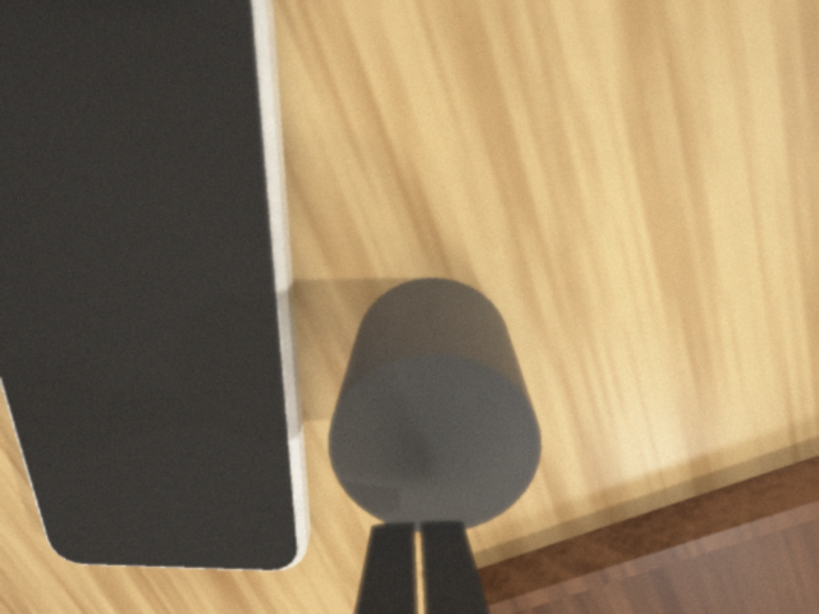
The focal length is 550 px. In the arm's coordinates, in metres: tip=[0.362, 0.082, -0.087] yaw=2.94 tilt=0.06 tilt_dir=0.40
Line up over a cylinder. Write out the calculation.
Cylinder: at (434, 409)
Spot straight below the gripper: (418, 499)
Gap right in the image: about 0.003 m
Gap up in the image: about 0.018 m
Image right, in the arm's axes = (cos(yaw), sin(yaw)) = (cos(2.94), sin(2.94)) = (-0.980, 0.200)
Image up, in the arm's axes = (-sin(yaw), cos(yaw)) = (-0.200, -0.980)
Move = gap right * image right + gap up * image up = 0.003 * (-0.980, 0.200) + 0.018 * (-0.200, -0.980) = (-0.007, -0.017) m
New position = tip + move = (0.362, 0.082) + (-0.007, -0.017) = (0.355, 0.065) m
Length of the move = sqrt((-0.007)^2 + (-0.017)^2) = 0.018 m
Lined up before moving (within 0.02 m)? 0.018 < 0.02, so yes
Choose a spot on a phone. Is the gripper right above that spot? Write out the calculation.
Phone: at (150, 283)
Spot straight below the gripper: (418, 499)
Gap right in the image: about -0.055 m
Gap up in the image: about 0.032 m
Image right, in the arm's axes = (cos(yaw), sin(yaw)) = (cos(2.94), sin(2.94)) = (-0.980, 0.200)
Image up, in the arm's axes = (-sin(yaw), cos(yaw)) = (-0.200, -0.980)
Move = gap right * image right + gap up * image up = -0.055 * (-0.980, 0.200) + 0.032 * (-0.200, -0.980) = (0.047, -0.042) m
New position = tip + move = (0.362, 0.082) + (0.047, -0.042) = (0.409, 0.040) m
Length of the move = sqrt(0.047^2 + (-0.042)^2) = 0.063 m
Lined up (within 0.02 m)? 0.063 >= 0.02, so no
